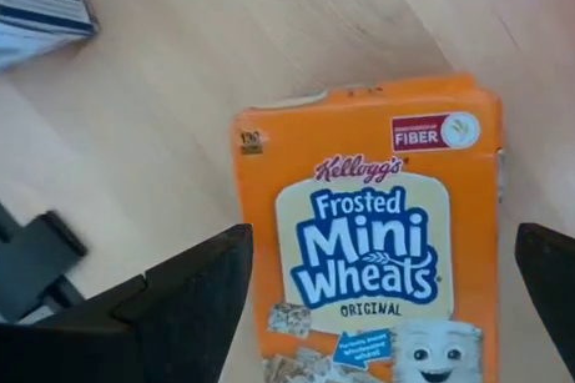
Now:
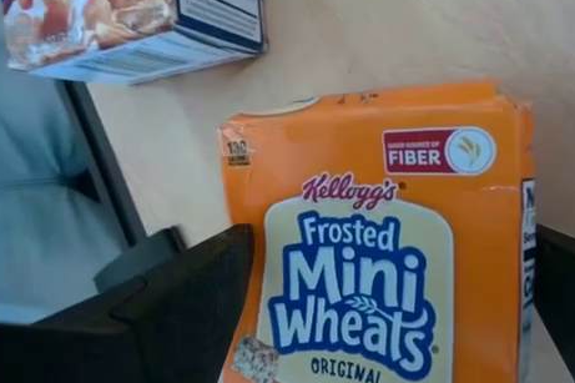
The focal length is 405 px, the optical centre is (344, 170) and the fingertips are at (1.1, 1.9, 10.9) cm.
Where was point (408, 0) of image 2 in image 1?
out of view
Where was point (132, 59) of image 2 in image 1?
out of view
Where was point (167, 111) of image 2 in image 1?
[11, 105]
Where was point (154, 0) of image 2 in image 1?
out of view
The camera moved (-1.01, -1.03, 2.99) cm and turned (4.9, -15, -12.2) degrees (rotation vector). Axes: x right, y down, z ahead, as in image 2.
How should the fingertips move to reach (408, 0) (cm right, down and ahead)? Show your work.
Match in image 1: out of view, so can't triangulate
Depth by eye ≈ 10.5 cm
Right of the camera = (x - centre x) * depth / focal length = (408 - 344) * 10.5 / 405 = 1.7 cm
Down from the camera = (y - centre y) * depth / focal length = (0 - 170) * 10.5 / 405 = -4.4 cm
From the fingertips = (right, down, depth) - fingertips = (1.7, -4.4, 10.5) - (1.1, 1.9, 10.9) = (0.6, -6.3, -0.4) cm
Would closing now pinch that exact spot? no
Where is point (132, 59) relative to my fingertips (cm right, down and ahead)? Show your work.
Match in image 1: out of view, so can't triangulate
Depth by eye ≈ 12.6 cm
Right of the camera = (x - centre x) * depth / focal length = (132 - 344) * 12.6 / 405 = -6.6 cm
Down from the camera = (y - centre y) * depth / focal length = (59 - 170) * 12.6 / 405 = -3.5 cm
From the fingertips = (right, down, depth) - fingertips = (-6.6, -3.5, 12.6) - (1.1, 1.9, 10.9) = (-7.7, -5.4, 1.7) cm
Would closing now pinch that exact spot? no
